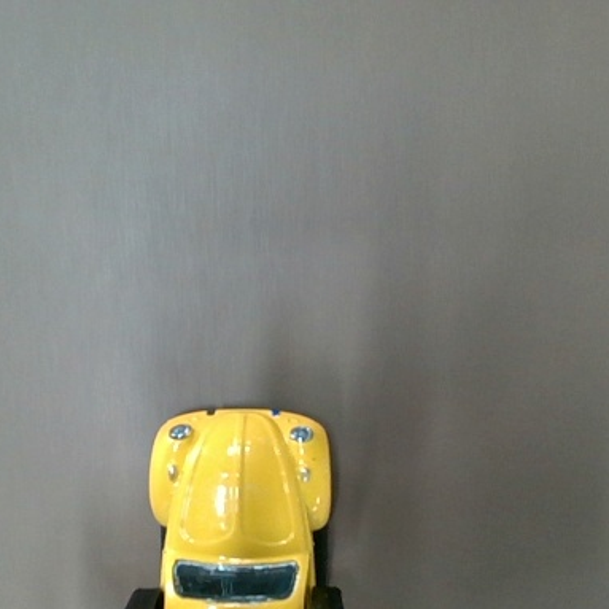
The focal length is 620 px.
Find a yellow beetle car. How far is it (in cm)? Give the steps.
Location: (234, 597)
Edges: (161, 585), (312, 585)
Size in the image = 312 - 161 = 151 px
Real size ≈ 3.7 cm
Depth = focal length * real size / size in the image = 620 * 3.7 / 151 = 15.2 cm
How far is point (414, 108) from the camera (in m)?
0.16
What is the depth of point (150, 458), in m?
0.17
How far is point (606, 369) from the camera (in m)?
0.17
